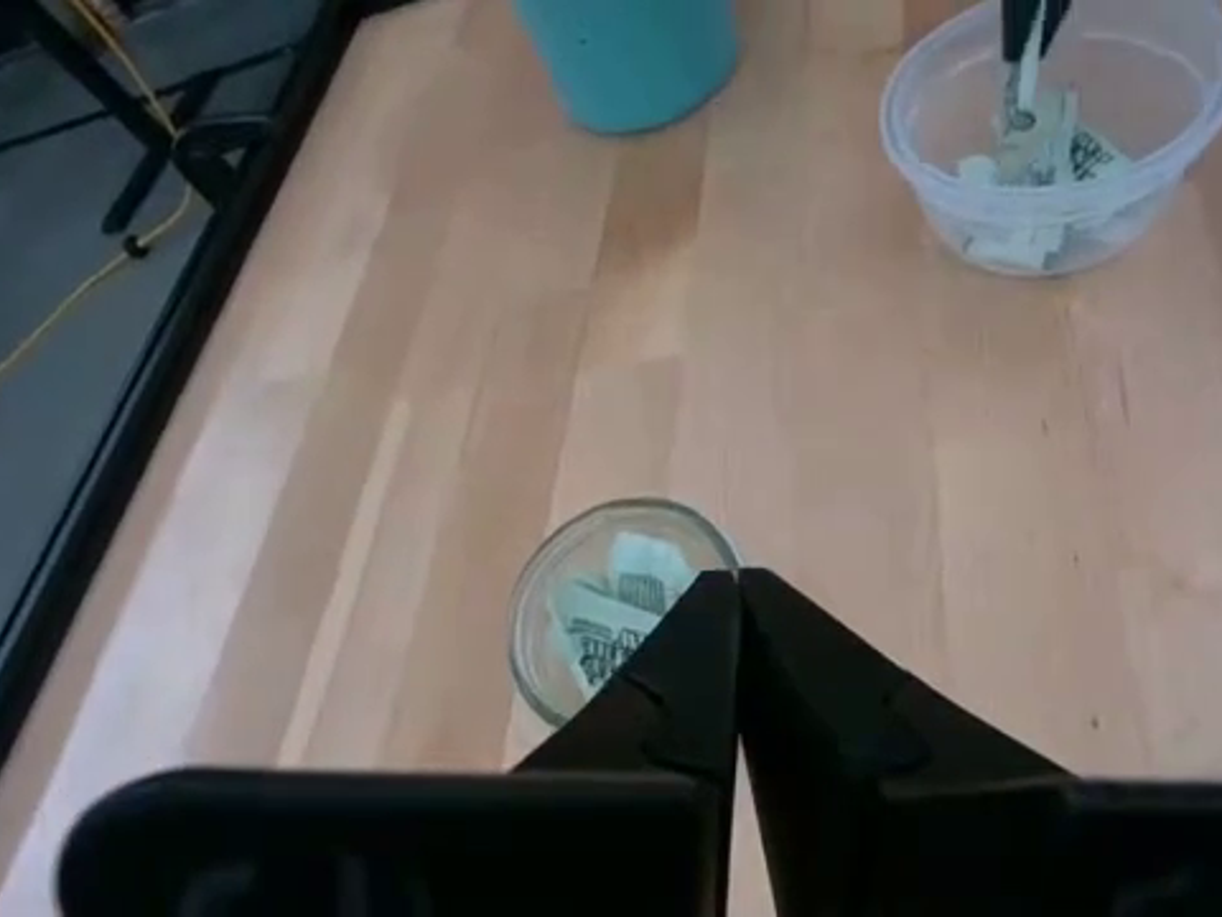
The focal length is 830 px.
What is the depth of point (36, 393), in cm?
210.7
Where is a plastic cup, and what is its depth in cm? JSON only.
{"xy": [1146, 52], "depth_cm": 27.9}
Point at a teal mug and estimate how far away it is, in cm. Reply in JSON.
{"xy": [637, 54], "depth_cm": 38.0}
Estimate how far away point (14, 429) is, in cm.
205.4
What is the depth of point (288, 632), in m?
0.33
